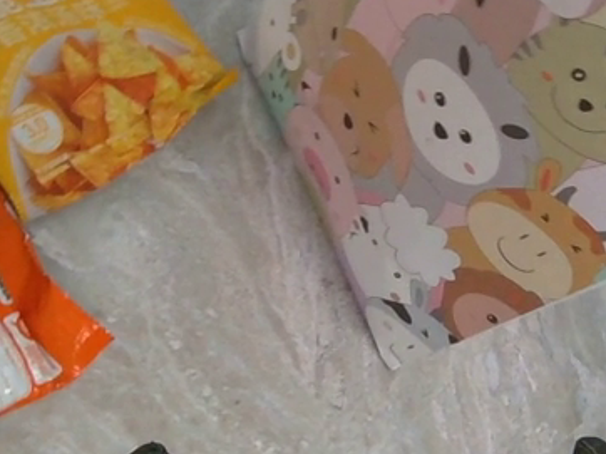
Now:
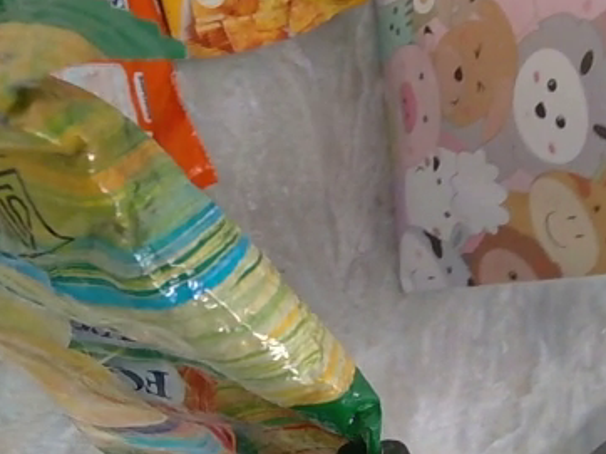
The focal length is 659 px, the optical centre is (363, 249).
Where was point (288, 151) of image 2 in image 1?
[201, 268]
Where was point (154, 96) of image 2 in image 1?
[10, 271]
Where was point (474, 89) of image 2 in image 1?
[368, 132]
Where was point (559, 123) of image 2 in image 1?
[465, 137]
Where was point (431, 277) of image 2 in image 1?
[410, 346]
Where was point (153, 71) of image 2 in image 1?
[0, 244]
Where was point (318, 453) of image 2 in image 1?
moved
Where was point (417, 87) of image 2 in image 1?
[318, 149]
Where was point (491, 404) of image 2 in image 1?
[540, 453]
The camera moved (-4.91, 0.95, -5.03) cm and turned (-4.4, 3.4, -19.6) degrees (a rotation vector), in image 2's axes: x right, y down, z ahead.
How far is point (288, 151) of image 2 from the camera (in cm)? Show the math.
In image 1: (201, 268)
Lens distortion: small
With the camera's turn undone = (201, 268) rotated by (4.4, -3.4, 19.6) degrees = (171, 155)
Shift in x = 171 − 288 = -117 px
Pixels from centre = 171 − 363 = -192 px
Depth = (focal length × move right − pixels from centre × move ahead) / shift = (659 × (-4.91) − (-192) × (-5.03)) / (-117) = (-3235.69 − 965.76) / (-117) = -4201.45 / (-117) = 35.9 cm
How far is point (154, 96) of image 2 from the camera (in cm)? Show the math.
In image 1: (10, 271)
Lens distortion: small
With the camera's turn undone = (10, 271) rotated by (4.4, -3.4, 19.6) degrees = (-22, 90)
Shift in x = -22 − 154 = -176 px
Pixels from centre = -22 − 363 = -385 px
Depth = (focal length × move right − pixels from centre × move ahead) / shift = (659 × (-4.91) − (-385) × (-5.03)) / (-176) = (-3235.69 − 1936.55) / (-176) = -5172.24 / (-176) = 29.4 cm
